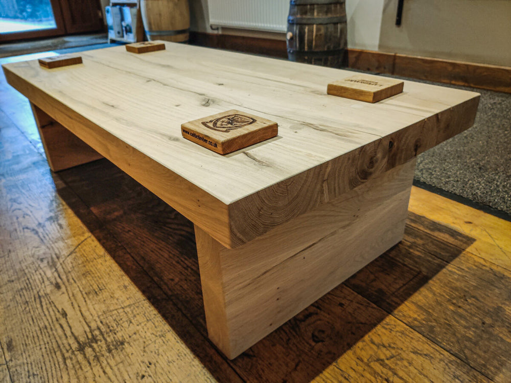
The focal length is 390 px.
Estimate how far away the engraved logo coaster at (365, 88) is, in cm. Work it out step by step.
Opposite edges: (329, 83), (401, 93)
Real size ~ 15.4 cm
Size in the image = sqrt((401 - 329)**2 + (93 - 83)**2) = 73 px
Distance from the camera = focal length * real size / size in the image = 390 * 15.4 / 73 = 82.3 cm
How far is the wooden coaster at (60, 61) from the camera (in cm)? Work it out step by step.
Opposite edges: (39, 64), (82, 58)
Real size ~ 14.3 cm
Size in the image = sqrt((82 - 39)**2 + (64 - 58)**2) = 43 px
Distance from the camera = focal length * real size / size in the image = 390 * 14.3 / 43 = 129.7 cm
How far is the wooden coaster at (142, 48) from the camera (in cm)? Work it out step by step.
Opposite edges: (126, 49), (165, 44)
Real size ~ 15.3 cm
Size in the image = sqrt((165 - 126)**2 + (49 - 44)**2) = 39 px
Distance from the camera = focal length * real size / size in the image = 390 * 15.3 / 39 = 153.0 cm
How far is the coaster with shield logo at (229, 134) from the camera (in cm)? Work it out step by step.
Opposite edges: (181, 126), (278, 130)
Real size ~ 15.6 cm
Size in the image = sqrt((278 - 181)**2 + (130 - 126)**2) = 97 px
Distance from the camera = focal length * real size / size in the image = 390 * 15.6 / 97 = 62.7 cm
